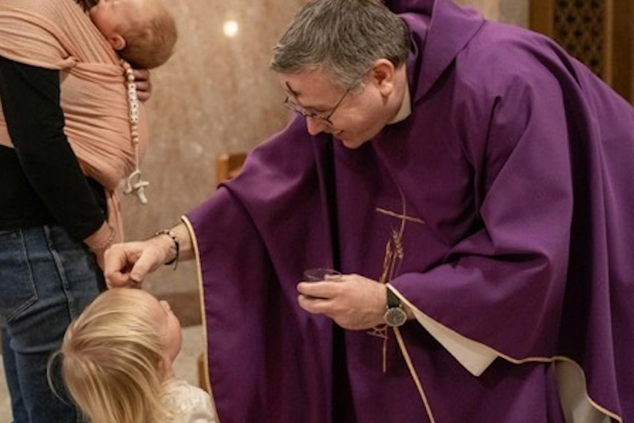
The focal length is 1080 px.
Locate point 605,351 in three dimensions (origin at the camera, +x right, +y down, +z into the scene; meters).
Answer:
(0.49, 0.24, 1.81)

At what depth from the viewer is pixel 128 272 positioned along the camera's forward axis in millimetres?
1996

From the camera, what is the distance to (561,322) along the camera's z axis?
1897mm

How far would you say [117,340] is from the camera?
6.09ft

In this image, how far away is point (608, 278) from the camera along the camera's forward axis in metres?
1.83

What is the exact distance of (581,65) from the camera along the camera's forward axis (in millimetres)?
1963

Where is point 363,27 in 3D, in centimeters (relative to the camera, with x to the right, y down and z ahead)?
(8, -30, 178)

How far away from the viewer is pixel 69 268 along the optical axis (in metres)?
2.00

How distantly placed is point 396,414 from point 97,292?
0.61 metres

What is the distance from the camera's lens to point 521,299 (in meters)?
1.75

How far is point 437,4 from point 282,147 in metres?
0.44

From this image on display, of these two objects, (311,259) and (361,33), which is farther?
(311,259)

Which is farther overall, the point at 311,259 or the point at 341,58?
the point at 311,259

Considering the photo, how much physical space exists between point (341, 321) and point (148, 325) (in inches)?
14.1

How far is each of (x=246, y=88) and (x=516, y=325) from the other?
375 centimetres

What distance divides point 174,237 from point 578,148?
31.0 inches

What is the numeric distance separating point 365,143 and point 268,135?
3397 millimetres

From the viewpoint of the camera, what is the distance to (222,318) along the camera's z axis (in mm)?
2141

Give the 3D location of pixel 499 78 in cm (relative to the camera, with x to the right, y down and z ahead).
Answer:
(31, -22, 180)

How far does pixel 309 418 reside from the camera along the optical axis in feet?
7.12
